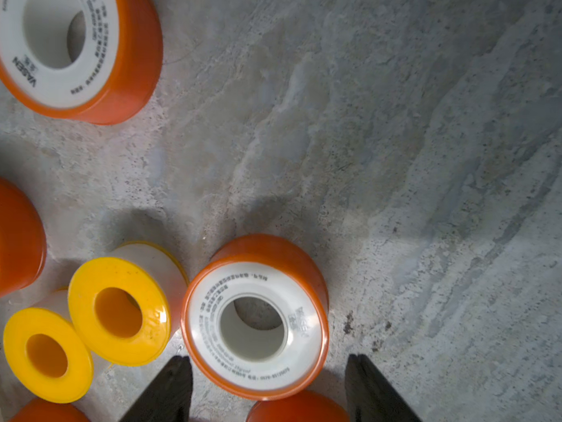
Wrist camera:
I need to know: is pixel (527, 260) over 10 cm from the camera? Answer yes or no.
yes

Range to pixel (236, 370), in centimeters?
about 13.5 cm

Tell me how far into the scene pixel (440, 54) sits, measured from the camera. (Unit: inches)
about 4.7 in

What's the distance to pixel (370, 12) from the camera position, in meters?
about 0.118 m

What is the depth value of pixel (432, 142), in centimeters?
about 12.6 cm

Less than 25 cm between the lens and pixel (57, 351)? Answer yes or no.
yes

